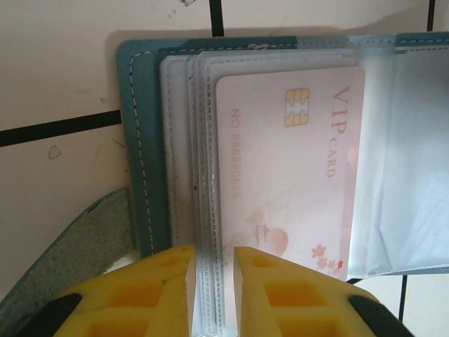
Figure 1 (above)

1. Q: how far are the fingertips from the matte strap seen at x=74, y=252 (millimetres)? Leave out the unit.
40
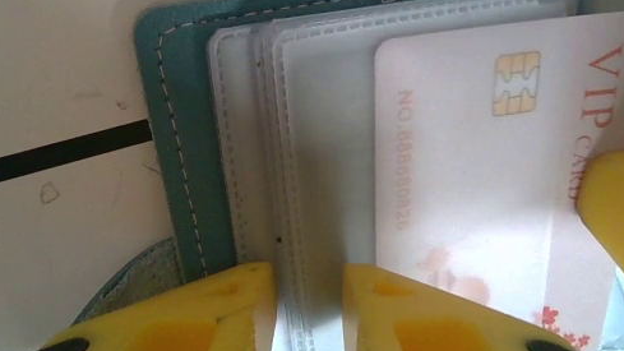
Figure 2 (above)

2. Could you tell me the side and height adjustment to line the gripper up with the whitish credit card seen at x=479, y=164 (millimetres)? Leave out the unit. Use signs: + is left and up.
[-32, 21]
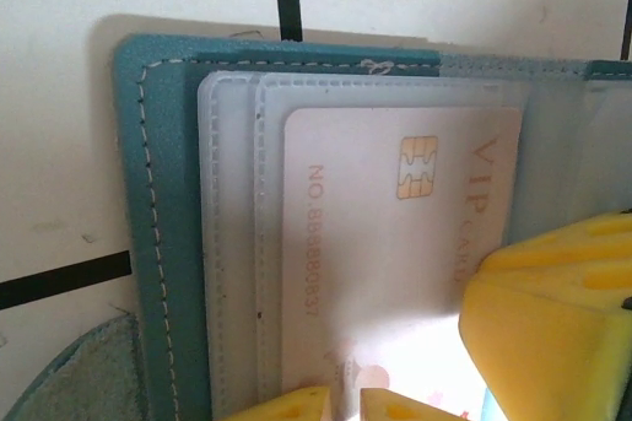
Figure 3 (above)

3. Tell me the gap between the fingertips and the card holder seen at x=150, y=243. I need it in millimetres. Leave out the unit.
49
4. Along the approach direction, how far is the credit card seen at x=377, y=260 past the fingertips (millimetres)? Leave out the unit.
8
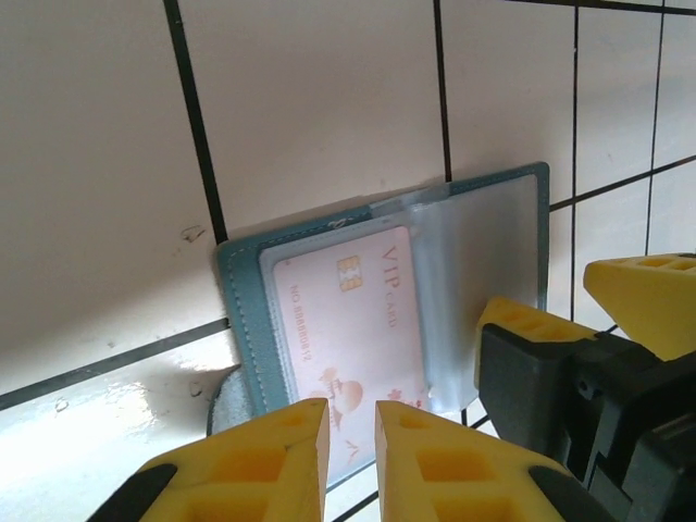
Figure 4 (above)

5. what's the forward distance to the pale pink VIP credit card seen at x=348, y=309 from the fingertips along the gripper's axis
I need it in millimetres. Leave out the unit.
60
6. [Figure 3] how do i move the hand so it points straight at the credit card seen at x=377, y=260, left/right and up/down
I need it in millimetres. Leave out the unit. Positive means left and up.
[-6, 29]
